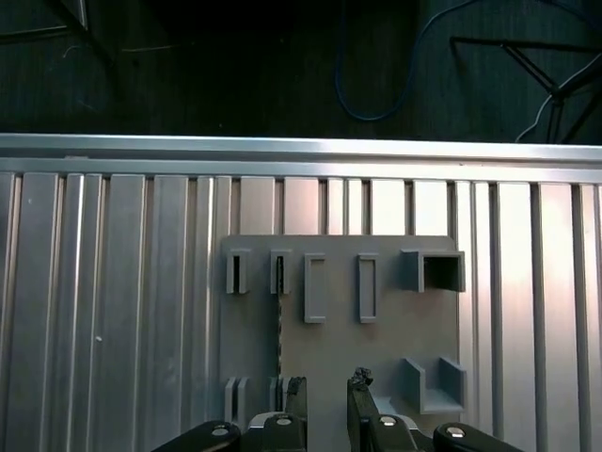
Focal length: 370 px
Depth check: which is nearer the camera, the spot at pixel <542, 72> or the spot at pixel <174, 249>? the spot at pixel <174, 249>
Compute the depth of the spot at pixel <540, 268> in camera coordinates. 0.341 metres
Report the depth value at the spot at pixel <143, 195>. 0.337 metres
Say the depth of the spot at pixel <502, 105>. 1.172 metres
